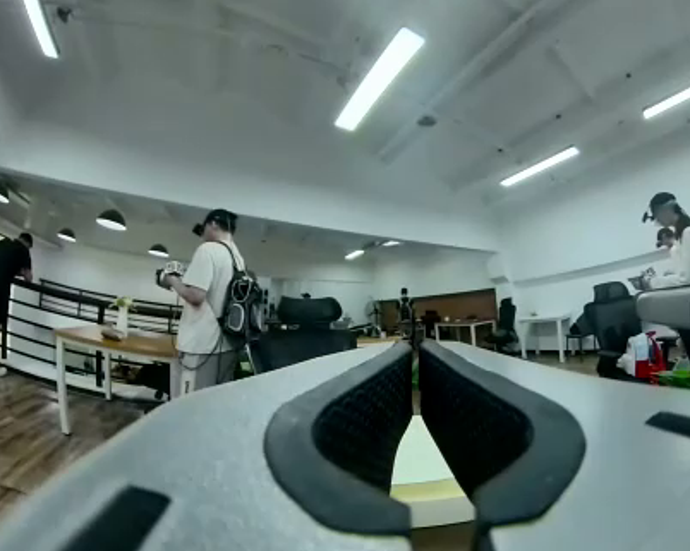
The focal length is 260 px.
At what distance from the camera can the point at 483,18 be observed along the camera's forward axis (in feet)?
4.584

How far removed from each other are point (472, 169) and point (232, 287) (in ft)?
12.885

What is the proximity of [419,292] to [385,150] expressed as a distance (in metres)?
3.717

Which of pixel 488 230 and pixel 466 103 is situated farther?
pixel 488 230

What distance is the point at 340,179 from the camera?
3.471 metres

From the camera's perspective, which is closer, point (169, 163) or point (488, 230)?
point (169, 163)

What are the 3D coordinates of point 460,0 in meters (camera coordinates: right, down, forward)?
(0.896, -2.385, 1.306)

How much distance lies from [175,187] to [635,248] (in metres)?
6.073

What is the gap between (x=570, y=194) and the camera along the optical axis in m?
3.078

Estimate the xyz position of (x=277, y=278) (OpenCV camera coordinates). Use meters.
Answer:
(-1.303, 0.085, 5.150)

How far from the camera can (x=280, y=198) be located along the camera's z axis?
314.8cm

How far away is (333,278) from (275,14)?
4538mm

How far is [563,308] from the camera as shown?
347.7 cm

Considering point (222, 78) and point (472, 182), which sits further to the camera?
point (472, 182)

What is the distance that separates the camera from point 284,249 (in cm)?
524.9

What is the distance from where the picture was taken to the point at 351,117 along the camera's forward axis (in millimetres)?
2089

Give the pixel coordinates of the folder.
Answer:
(424, 469)

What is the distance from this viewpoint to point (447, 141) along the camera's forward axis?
315.2 cm
